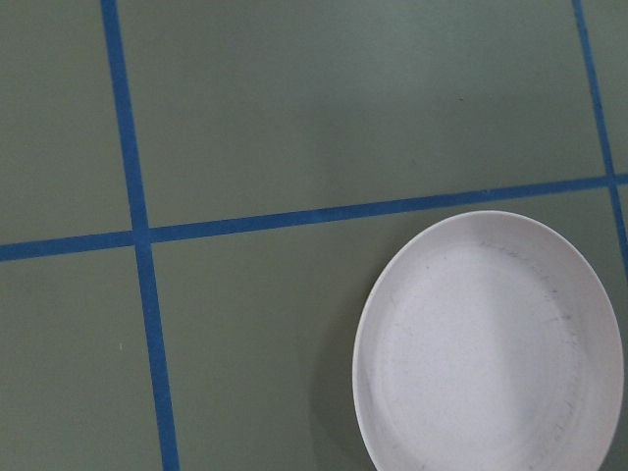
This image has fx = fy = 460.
The camera is separated from the point at x=456, y=331 by 349 mm.
The point at x=132, y=317 lies at roughly 289 mm from the camera.
A string stretched from the point at x=235, y=60 to the point at x=520, y=73 would measure 242 mm.
distance from the point at x=489, y=435 to the point at x=132, y=317 is roughly 272 mm
The direct distance between the point at x=104, y=456 and the point at x=456, y=331 works out to 255 mm.
In this image, the depth of the point at x=520, y=73 is roughly 389 mm.
In terms of distance to the camera, between the point at x=104, y=456 and the point at x=489, y=435 the larger belongs to the point at x=489, y=435.
